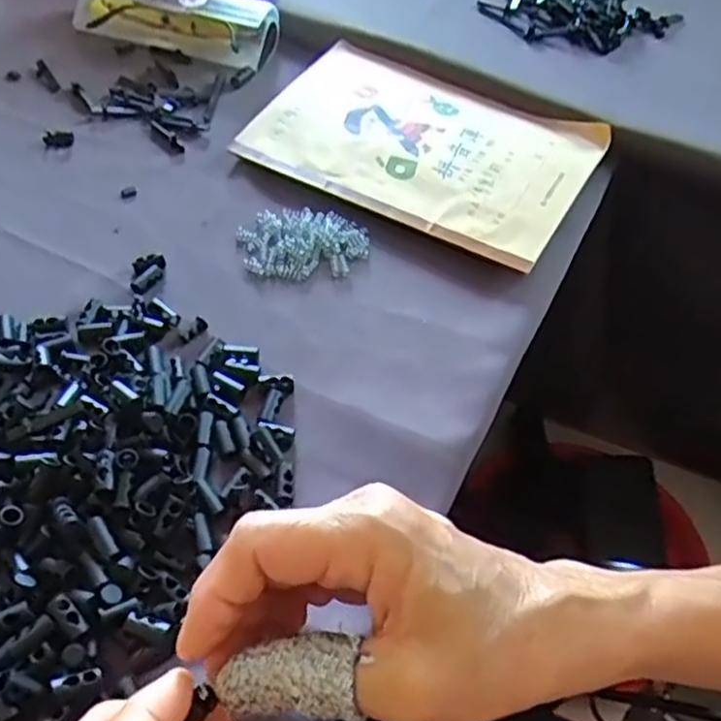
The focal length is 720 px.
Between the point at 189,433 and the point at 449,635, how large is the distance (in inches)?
7.15

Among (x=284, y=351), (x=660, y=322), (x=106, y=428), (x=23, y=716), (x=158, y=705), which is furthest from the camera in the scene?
(x=660, y=322)

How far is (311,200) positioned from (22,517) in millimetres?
248

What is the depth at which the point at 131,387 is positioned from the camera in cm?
34.1

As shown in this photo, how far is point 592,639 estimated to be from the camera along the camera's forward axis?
0.698ft

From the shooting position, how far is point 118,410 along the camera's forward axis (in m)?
0.335

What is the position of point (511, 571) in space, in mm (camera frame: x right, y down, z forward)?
(45, 64, 218)

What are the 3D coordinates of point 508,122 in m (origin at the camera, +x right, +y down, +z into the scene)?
(0.099, -0.159, 0.493)

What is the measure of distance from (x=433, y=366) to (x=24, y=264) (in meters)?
0.243

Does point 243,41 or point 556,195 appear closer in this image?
point 556,195

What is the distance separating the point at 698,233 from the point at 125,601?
0.470m

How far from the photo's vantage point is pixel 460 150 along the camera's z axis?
1.540ft

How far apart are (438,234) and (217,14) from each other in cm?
25.4

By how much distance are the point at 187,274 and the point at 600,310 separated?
438 millimetres

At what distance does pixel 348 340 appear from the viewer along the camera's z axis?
389 millimetres

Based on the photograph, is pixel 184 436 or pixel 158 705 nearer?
pixel 158 705

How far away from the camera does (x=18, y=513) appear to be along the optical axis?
0.300 m

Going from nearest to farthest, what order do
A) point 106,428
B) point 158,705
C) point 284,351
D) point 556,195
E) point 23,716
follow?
point 158,705, point 23,716, point 106,428, point 284,351, point 556,195

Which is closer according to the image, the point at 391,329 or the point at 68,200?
the point at 391,329

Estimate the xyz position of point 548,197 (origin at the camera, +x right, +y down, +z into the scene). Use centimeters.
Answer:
(11.4, -9.9, 44.5)

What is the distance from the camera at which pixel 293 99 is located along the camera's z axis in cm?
50.2

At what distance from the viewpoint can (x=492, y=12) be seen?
1.897 ft

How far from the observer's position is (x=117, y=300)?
1.304 ft
